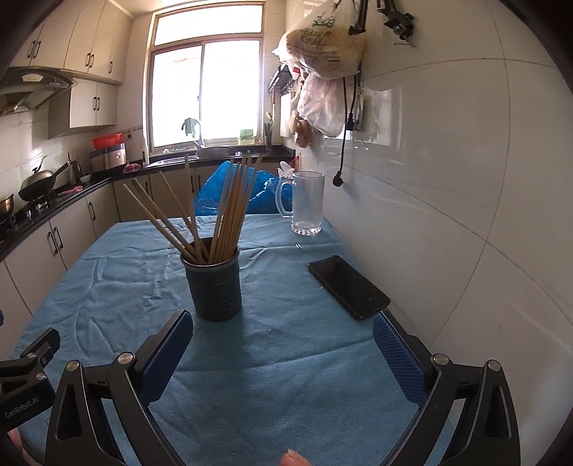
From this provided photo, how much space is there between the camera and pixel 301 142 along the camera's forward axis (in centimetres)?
106.5

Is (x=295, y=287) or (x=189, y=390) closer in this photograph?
(x=189, y=390)

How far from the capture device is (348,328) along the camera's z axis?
295 mm

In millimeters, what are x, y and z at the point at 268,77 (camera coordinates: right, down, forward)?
(-128, -1562, 1574)

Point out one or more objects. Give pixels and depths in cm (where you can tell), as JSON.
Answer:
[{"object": "black phone", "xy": [349, 287], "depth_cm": 36.6}, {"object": "glass mug", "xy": [306, 203]}, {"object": "tiled wall", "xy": [466, 215], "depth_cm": 26.8}]

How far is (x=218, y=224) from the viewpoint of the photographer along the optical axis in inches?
12.04

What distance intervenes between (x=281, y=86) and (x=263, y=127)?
19.09 inches

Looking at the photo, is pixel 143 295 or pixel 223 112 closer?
pixel 143 295

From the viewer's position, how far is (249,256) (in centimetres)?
45.9

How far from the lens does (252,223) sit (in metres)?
0.61

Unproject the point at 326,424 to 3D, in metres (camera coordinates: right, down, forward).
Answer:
(0.047, 0.185, 0.173)

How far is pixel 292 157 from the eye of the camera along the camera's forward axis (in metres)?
1.45

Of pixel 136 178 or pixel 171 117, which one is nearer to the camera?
pixel 136 178

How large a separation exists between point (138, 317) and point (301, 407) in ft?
0.90

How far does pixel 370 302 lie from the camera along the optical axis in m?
0.33

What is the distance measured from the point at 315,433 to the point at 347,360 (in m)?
0.11

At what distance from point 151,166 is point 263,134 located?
41.16 inches

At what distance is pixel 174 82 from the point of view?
4.918 feet
